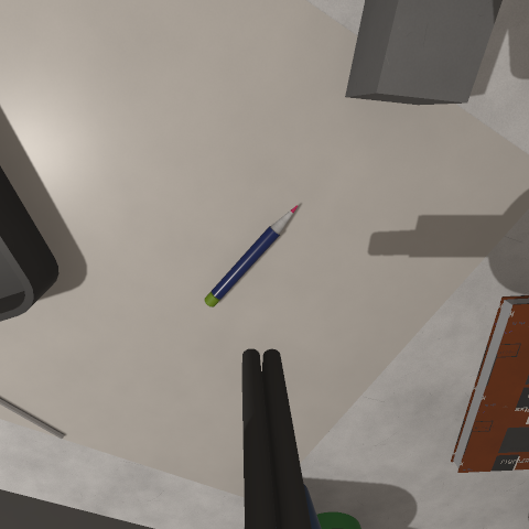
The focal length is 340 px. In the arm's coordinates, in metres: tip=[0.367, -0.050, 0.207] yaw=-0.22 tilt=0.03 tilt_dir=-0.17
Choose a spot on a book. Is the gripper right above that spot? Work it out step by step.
Book: pixel (528, 389)
Spot straight below the gripper: (244, 249)
Gap right in the picture ≈ 0.225 m
Gap up in the picture ≈ -0.112 m
Picture right, in the arm's axes = (cos(yaw), sin(yaw)) = (cos(-0.22), sin(-0.22)) = (0.976, -0.218)
Picture up, in the arm's axes = (-sin(yaw), cos(yaw)) = (0.218, 0.976)
Move = gap right × picture right + gap up × picture up = 0.225 × (0.976, -0.218) + (-0.112) × (0.218, 0.976) = (0.195, -0.158) m
Target = tip + move = (0.367, -0.050) + (0.195, -0.158) = (0.562, -0.208) m
Distance to move = √(0.195² + (-0.158)²) = 0.251 m
Lined up (within 0.02 m)? 0.251 ≥ 0.02, so no
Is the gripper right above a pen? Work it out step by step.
Pen: pixel (248, 259)
Spot straight below the gripper: (244, 249)
Gap right in the picture ≈ 0.003 m
Gap up in the picture ≈ -0.003 m
Picture right, in the arm's axes = (cos(yaw), sin(yaw)) = (cos(-0.22), sin(-0.22)) = (0.976, -0.218)
Picture up, in the arm's axes = (-sin(yaw), cos(yaw)) = (0.218, 0.976)
Move = gap right × picture right + gap up × picture up = 0.003 × (0.976, -0.218) + (-0.003) × (0.218, 0.976) = (0.002, -0.004) m
Target = tip + move = (0.367, -0.050) + (0.002, -0.004) = (0.369, -0.054) m
Distance to move = √(0.002² + (-0.004)²) = 0.004 m
Lined up (within 0.02 m)? 0.004 < 0.02, so yes
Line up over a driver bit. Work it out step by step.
Driver bit: pixel (27, 416)
Spot straight below the gripper: (244, 249)
Gap right in the picture ≈ -0.174 m
Gap up in the picture ≈ -0.148 m
Picture right, in the arm's axes = (cos(yaw), sin(yaw)) = (cos(-0.22), sin(-0.22)) = (0.976, -0.218)
Picture up, in the arm's axes = (-sin(yaw), cos(yaw)) = (0.218, 0.976)
Move = gap right × picture right + gap up × picture up = -0.174 × (0.976, -0.218) + (-0.148) × (0.218, 0.976) = (-0.202, -0.107) m
Target = tip + move = (0.367, -0.050) + (-0.202, -0.107) = (0.165, -0.157) m
Distance to move = √((-0.202)² + (-0.107)²) = 0.229 m
Lined up before moving (within 0.02 m)? 0.229 ≥ 0.02, so no
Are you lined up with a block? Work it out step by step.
Block: pixel (420, 50)
Spot straight below the gripper: (244, 249)
Gap right in the picture ≈ 0.069 m
Gap up in the picture ≈ 0.108 m
Picture right, in the arm's axes = (cos(yaw), sin(yaw)) = (cos(-0.22), sin(-0.22)) = (0.976, -0.218)
Picture up, in the arm's axes = (-sin(yaw), cos(yaw)) = (0.218, 0.976)
Move = gap right × picture right + gap up × picture up = 0.069 × (0.976, -0.218) + 0.108 × (0.218, 0.976) = (0.091, 0.090) m
Target = tip + move = (0.367, -0.050) + (0.091, 0.090) = (0.458, 0.040) m
Distance to move = √(0.091² + 0.090²) = 0.128 m
Lined up (within 0.02 m)? 0.128 ≥ 0.02, so no
